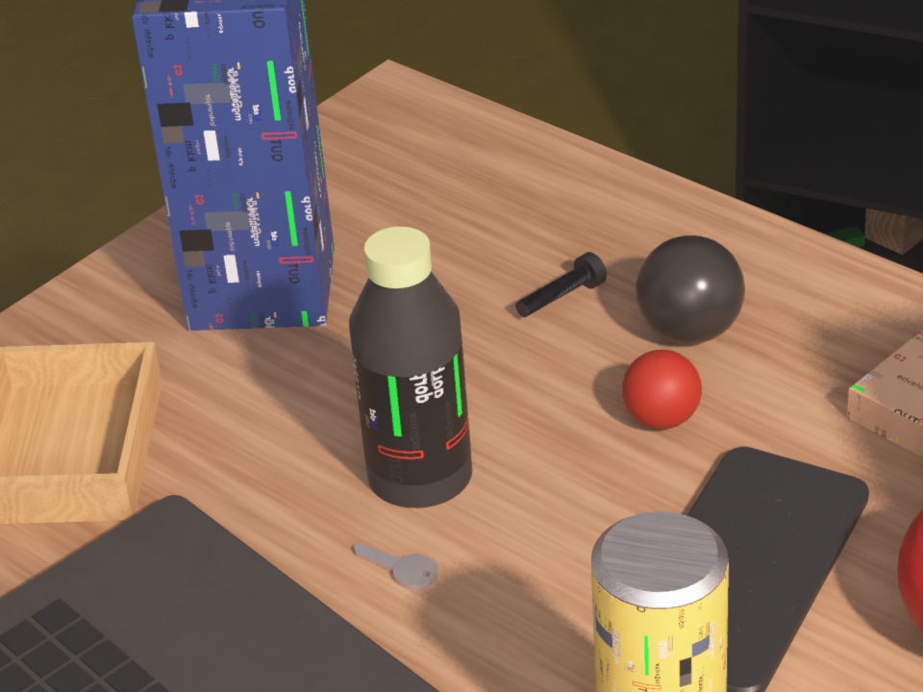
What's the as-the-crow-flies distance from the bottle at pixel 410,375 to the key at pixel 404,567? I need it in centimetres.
~9.2 cm
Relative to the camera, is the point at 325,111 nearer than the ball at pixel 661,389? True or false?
False
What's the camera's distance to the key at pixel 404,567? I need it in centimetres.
~104.9 cm
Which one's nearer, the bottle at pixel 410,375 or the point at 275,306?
The bottle at pixel 410,375
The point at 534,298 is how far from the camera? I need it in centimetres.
~118.9 cm
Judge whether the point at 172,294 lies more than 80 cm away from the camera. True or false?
True
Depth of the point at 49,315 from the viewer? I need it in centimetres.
~122.7 cm
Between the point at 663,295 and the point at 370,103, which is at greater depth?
The point at 370,103
